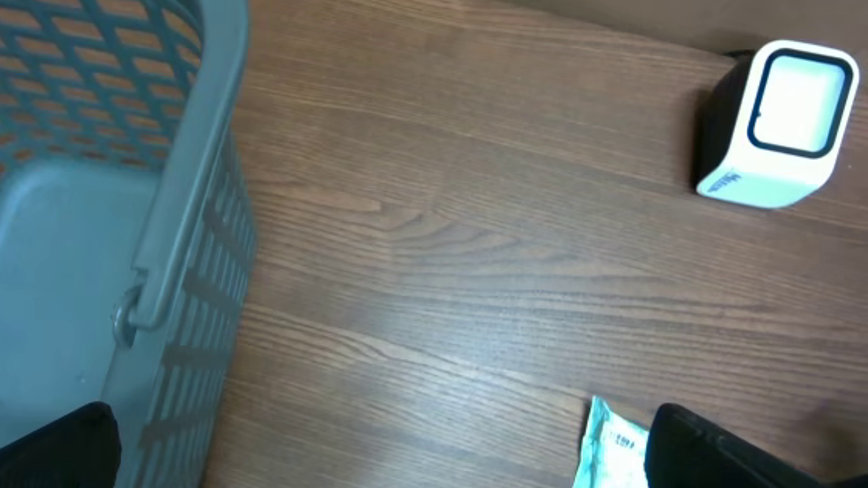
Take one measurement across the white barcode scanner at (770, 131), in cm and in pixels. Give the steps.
Real size ≈ 14.0 cm
Opposite edges: (752, 204), (793, 42)
Size in pixels = sqrt((793 - 752)^2 + (204 - 42)^2) = 167 px
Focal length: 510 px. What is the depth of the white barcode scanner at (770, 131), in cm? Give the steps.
Distance from the camera = focal length * real size / size in pixels = 510 * 14.0 / 167 = 42.8 cm
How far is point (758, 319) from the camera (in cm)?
45.6
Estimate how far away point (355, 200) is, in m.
0.477
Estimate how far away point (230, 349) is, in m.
0.404
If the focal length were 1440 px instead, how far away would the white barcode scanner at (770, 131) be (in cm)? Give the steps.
Distance from the camera = focal length * real size / size in pixels = 1440 * 14.0 / 167 = 120.7 cm
